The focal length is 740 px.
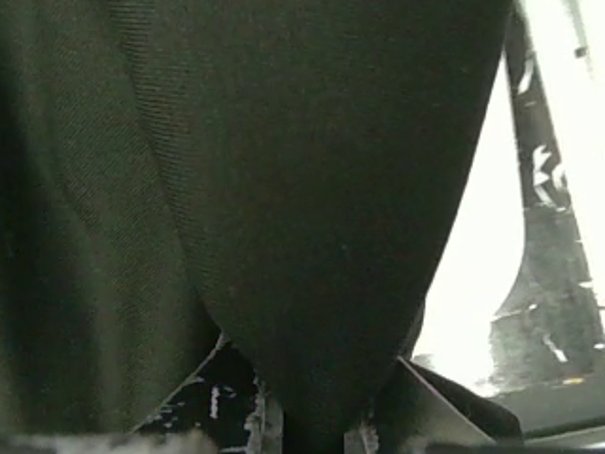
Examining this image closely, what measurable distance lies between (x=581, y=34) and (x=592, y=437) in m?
0.244

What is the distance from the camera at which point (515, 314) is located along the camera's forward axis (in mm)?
446

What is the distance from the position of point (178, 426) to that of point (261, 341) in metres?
0.013

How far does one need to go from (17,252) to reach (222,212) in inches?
4.75

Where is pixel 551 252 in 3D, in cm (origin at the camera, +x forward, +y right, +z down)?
(43.5, 14.8, 1.5)

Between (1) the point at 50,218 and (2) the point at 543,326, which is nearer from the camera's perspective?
(1) the point at 50,218

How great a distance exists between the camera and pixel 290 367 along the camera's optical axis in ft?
0.279

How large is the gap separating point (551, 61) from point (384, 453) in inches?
15.18

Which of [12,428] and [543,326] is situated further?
[543,326]

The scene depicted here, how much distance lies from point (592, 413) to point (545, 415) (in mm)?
29

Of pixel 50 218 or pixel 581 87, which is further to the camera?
pixel 581 87

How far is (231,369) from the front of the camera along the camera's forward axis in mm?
98

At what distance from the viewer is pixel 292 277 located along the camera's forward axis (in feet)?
0.277

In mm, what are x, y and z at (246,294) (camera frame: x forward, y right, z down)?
(86, -6, 8)

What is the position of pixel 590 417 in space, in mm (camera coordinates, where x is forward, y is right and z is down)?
(460, 181, 119)

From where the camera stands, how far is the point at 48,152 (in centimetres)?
18.9

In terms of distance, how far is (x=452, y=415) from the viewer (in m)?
0.082

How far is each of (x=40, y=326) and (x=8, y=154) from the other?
0.044 metres

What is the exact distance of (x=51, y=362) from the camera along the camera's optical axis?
0.189 meters

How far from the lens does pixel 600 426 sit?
45.8 cm

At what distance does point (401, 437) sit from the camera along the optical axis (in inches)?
3.03
